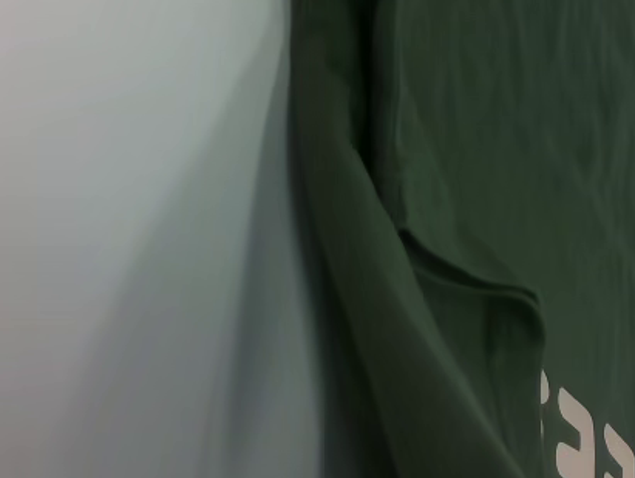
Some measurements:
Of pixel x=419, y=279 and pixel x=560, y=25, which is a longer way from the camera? pixel x=560, y=25
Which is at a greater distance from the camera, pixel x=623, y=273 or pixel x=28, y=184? pixel x=623, y=273
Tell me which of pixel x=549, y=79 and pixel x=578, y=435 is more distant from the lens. pixel x=549, y=79
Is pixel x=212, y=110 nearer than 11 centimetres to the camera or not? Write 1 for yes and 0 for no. 0
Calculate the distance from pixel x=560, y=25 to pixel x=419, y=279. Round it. 21 centimetres
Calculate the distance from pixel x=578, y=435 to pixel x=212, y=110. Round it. 20 centimetres
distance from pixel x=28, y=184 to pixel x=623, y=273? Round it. 31 centimetres
